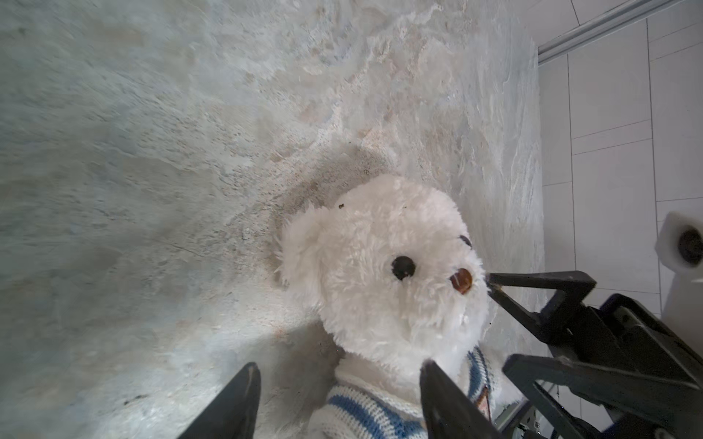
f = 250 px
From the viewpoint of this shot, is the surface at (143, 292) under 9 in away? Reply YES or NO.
YES

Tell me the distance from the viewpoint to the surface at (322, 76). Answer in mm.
198 mm

